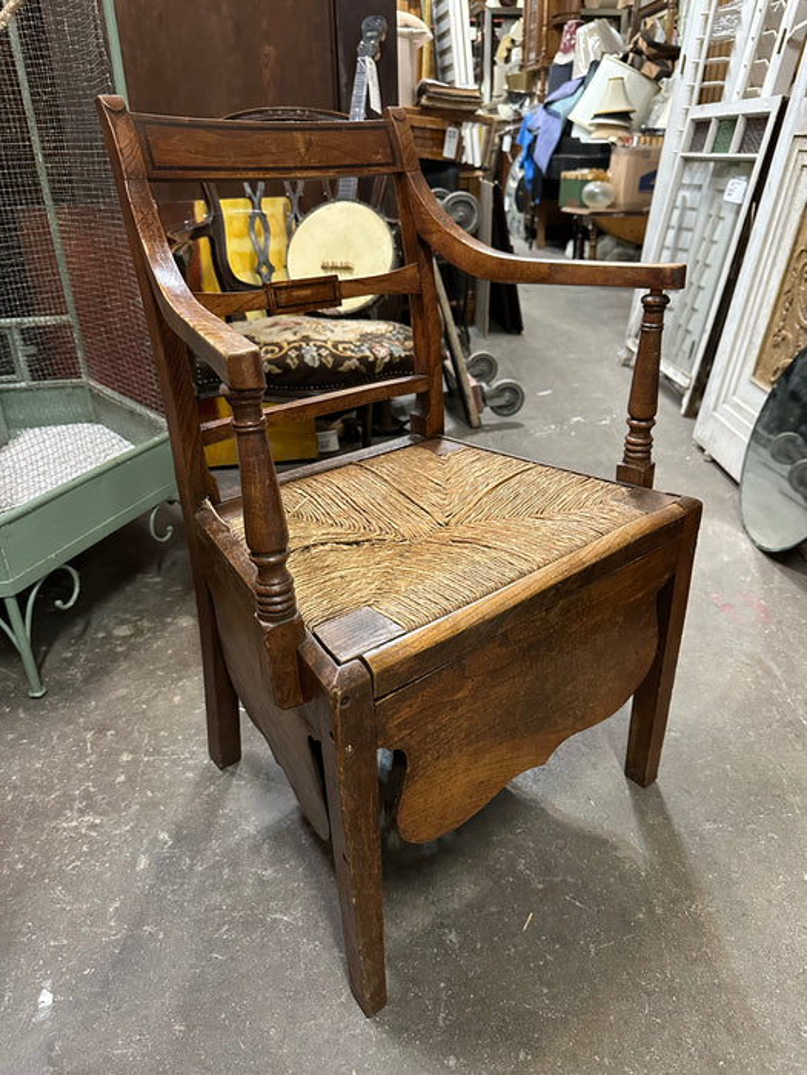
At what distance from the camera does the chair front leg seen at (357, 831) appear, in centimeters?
97.7 cm

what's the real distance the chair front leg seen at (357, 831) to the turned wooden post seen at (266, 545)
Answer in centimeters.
33.0 cm

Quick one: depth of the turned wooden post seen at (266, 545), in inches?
35.3 in

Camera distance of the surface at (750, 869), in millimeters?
1273 mm

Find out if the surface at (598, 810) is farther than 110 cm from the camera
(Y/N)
Y

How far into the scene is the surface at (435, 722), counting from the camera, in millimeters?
999 mm

